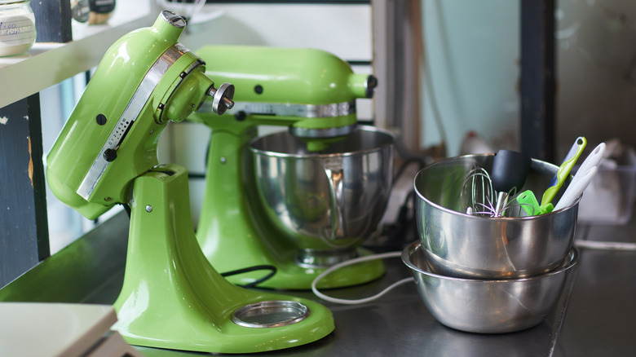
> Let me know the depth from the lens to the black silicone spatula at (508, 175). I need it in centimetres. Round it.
I'd say 170 cm.
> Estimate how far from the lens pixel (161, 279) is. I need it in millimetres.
I'd estimate 1672 mm.
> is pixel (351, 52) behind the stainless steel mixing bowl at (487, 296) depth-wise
yes
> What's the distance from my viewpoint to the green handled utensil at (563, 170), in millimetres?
That's 1692 mm.
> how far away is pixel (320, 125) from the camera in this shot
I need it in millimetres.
Around 1808 mm.
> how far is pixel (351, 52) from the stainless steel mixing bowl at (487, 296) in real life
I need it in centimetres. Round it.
Close to 62 cm.
